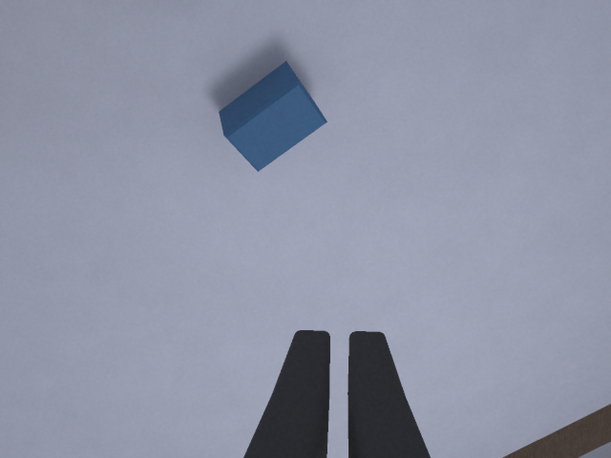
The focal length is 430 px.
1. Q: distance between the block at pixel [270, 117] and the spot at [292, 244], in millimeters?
Roughly 91 mm in a straight line.
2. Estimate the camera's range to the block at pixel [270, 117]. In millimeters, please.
I'd say 166 mm.
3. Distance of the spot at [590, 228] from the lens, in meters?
Around 0.300 m.
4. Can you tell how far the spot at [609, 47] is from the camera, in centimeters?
The camera is 20.9 cm from the spot at [609, 47].
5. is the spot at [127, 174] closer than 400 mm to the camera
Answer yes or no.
yes
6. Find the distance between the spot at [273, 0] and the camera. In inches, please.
It's roughly 6.4 in from the lens.
